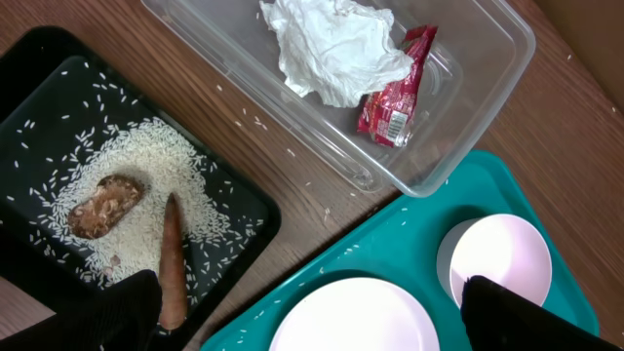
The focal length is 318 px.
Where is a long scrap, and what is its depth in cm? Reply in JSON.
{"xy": [173, 258], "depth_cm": 29.4}
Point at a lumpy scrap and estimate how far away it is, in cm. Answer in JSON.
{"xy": [105, 204], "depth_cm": 27.9}
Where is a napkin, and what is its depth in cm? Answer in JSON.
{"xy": [331, 44], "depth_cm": 30.0}
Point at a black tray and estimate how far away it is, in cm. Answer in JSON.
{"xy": [40, 59], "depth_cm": 28.5}
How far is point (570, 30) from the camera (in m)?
0.40
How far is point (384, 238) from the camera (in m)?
0.35
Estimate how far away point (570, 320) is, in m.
0.39
